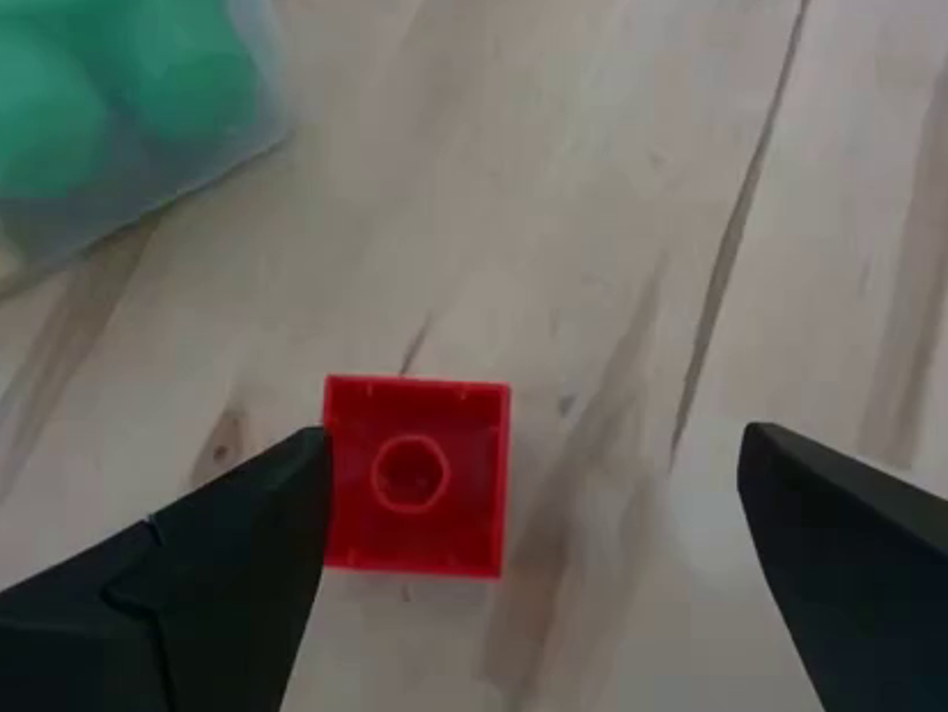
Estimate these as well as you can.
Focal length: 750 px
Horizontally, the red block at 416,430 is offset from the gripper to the left.
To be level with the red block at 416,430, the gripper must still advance 0.7 in.
